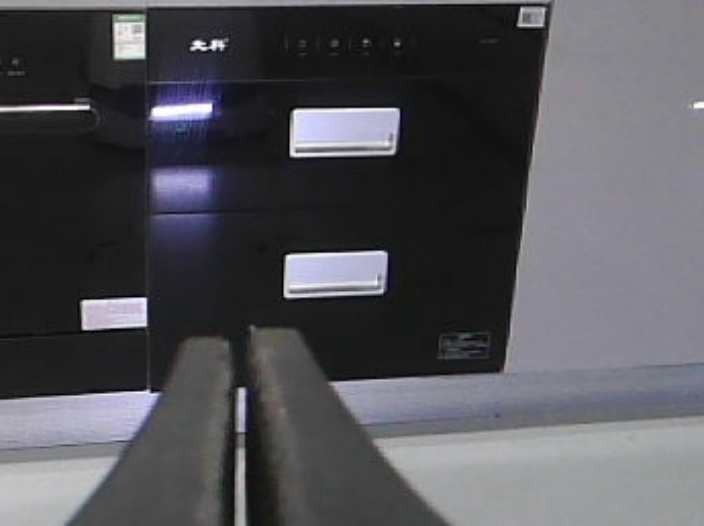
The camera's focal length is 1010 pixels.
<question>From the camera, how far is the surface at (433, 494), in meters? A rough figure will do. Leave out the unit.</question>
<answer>1.6</answer>
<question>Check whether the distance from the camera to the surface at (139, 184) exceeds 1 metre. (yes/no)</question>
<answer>yes</answer>
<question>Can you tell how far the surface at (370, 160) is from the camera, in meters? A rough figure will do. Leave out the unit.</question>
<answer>1.5</answer>
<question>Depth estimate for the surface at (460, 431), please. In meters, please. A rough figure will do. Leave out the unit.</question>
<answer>1.8</answer>
